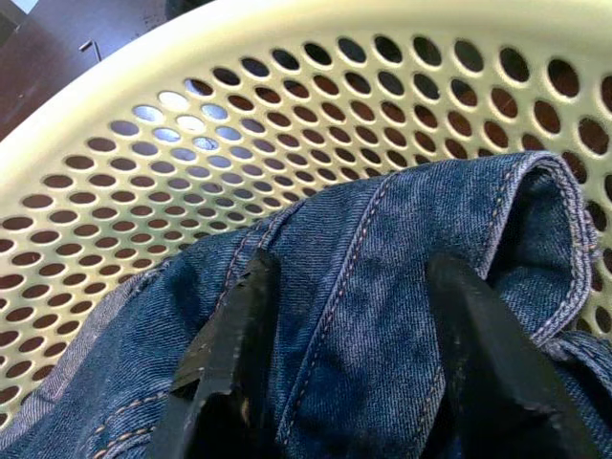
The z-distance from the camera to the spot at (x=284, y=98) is 136 millimetres.
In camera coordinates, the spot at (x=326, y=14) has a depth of 111 millimetres.
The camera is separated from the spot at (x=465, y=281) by 88 millimetres.
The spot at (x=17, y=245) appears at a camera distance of 141 millimetres.
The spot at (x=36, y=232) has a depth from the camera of 145 millimetres.
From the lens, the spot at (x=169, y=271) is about 130 millimetres away.
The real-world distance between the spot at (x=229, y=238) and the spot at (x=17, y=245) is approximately 80 millimetres.
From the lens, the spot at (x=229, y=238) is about 133 millimetres away.
